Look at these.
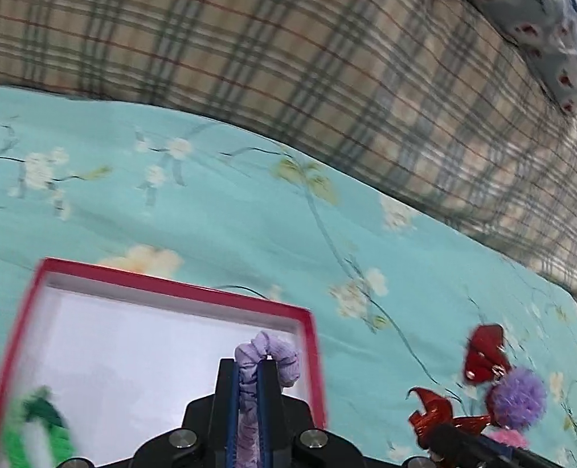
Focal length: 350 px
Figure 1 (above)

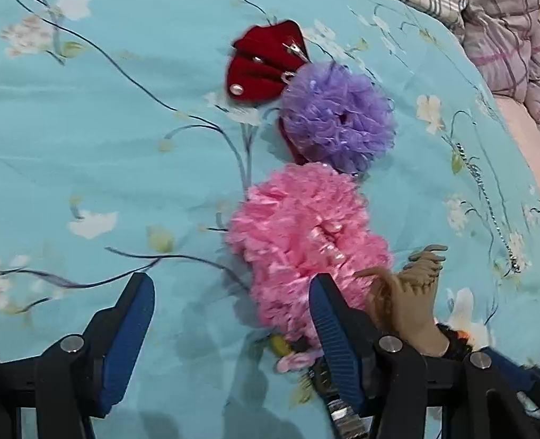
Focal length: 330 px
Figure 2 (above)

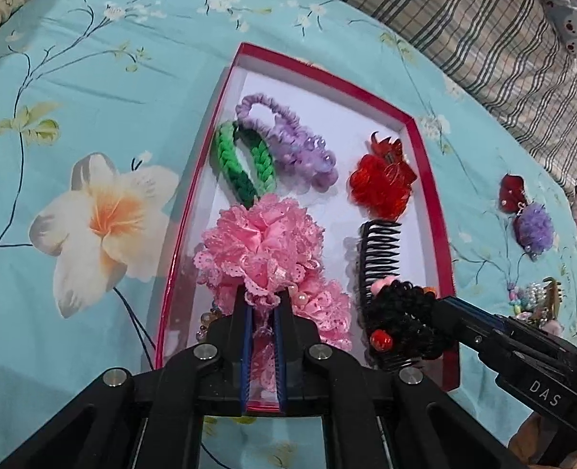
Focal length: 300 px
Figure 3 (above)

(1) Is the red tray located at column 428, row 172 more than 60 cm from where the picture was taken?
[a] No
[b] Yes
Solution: a
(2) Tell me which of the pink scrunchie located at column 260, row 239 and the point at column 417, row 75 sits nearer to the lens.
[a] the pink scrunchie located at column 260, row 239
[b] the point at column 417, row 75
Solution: a
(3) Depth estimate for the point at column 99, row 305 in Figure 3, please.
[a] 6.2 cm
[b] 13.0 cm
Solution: b
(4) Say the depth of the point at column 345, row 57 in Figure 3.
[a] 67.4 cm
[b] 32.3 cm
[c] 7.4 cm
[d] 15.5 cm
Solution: b
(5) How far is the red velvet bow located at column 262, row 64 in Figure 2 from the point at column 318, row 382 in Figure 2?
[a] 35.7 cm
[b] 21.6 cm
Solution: b
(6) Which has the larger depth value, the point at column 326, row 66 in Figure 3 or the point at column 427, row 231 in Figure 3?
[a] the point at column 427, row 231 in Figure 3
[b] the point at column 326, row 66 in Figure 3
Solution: b
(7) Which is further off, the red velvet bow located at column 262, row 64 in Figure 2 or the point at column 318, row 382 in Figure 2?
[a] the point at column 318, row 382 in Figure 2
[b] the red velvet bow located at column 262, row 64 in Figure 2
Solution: b
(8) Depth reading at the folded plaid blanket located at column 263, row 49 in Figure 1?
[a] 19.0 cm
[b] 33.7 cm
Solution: b
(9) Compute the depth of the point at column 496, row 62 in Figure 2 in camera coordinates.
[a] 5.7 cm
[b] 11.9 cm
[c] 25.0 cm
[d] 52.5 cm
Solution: d
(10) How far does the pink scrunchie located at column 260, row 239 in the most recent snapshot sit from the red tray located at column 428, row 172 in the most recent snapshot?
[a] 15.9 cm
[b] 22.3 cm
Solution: b
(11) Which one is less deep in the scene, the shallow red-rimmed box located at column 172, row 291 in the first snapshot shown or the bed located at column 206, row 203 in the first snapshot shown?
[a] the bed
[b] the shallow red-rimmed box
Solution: b
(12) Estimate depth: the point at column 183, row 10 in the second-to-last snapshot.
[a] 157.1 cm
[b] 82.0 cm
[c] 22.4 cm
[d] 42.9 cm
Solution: c
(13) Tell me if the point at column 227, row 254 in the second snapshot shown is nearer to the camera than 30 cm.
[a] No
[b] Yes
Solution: b
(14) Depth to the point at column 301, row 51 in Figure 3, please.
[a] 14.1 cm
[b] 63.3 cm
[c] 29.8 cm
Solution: c
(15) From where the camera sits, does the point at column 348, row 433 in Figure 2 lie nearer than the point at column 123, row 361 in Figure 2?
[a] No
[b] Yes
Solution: a
